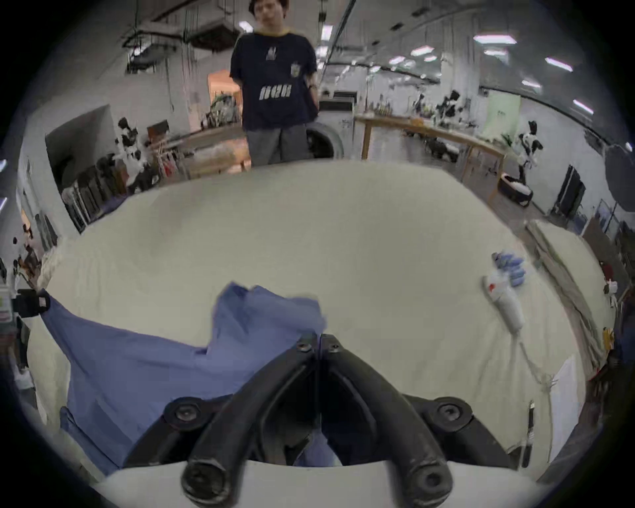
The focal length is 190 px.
How much more distant from the viewpoint is the spot at pixel x=425, y=174 than the spot at pixel x=372, y=248?
A) 15.4 cm B) 71.4 cm C) 33.2 cm D) 7.2 cm
C) 33.2 cm
How much more distant from the viewpoint is the spot at pixel x=389, y=311 than the spot at pixel x=223, y=366?
A) 4.8 cm B) 13.2 cm C) 7.9 cm D) 2.9 cm
C) 7.9 cm
How much more distant from the viewpoint is the spot at pixel x=225, y=105 than the spot at pixel x=241, y=238?
A) 97.6 cm B) 62.1 cm
B) 62.1 cm
From this vantage point, how far off is the spot at pixel x=444, y=315?
A) 53.3 cm B) 11.8 cm C) 25.1 cm
C) 25.1 cm
